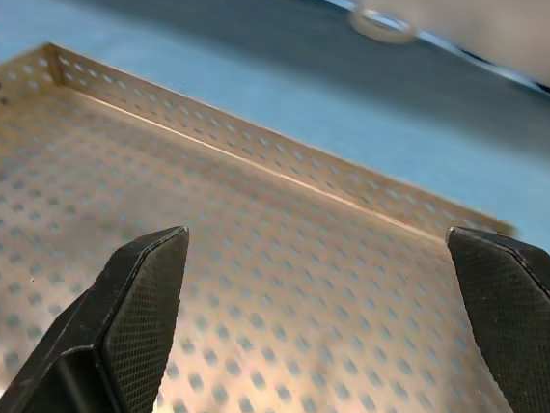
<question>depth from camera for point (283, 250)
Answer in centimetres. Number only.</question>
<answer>25.1</answer>
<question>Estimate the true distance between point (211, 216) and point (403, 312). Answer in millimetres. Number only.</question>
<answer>139</answer>
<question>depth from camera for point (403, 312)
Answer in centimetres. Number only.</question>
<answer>23.5</answer>
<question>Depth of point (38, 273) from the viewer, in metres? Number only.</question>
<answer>0.213</answer>
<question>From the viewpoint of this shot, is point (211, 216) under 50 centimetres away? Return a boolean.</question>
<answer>True</answer>
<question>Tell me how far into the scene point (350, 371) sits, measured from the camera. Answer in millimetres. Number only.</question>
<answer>206</answer>
